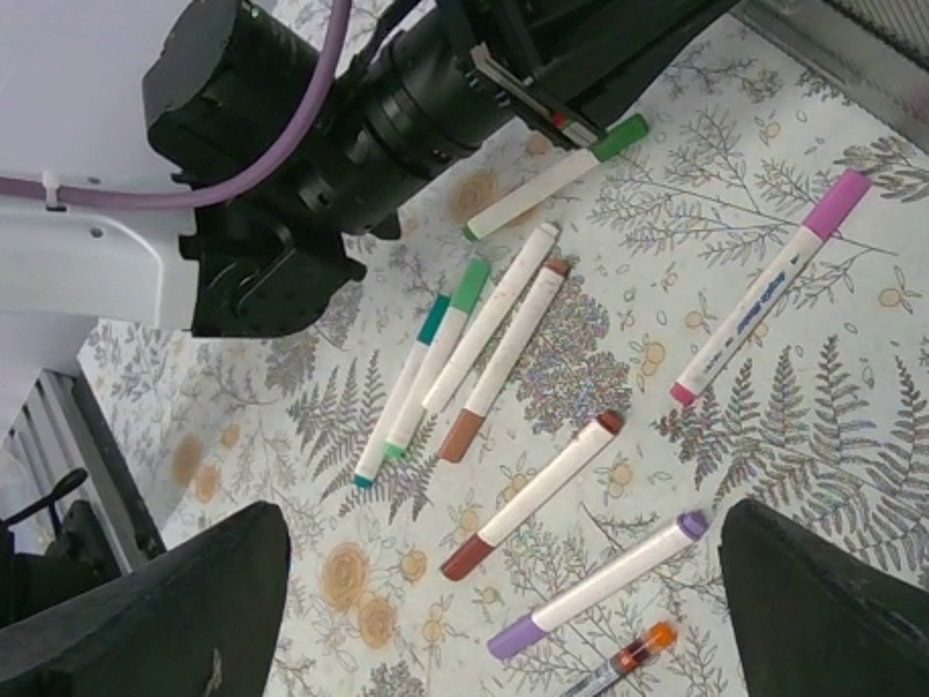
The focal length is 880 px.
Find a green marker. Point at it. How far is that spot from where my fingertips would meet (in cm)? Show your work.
Where the fingertips would meet: pixel (503, 519), depth: about 14.9 cm
Green marker: pixel (533, 187), depth: about 49.0 cm
Ahead = object depth - fingertip depth = 49.0 - 14.9 = 34.1 cm
Right of the fingertips: about 1.5 cm
Down from the fingertips: about -14.2 cm
Straight-line distance = sqrt(ahead^2 + right^2 + down^2) = sqrt(34.1^2 + 1.5^2 + (-14.2)^2) = 37.0 cm
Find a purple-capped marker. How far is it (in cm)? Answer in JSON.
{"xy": [688, 527], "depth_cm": 37.6}
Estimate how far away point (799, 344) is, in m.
0.375
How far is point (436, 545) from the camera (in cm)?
47.8
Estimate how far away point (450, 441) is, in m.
0.477
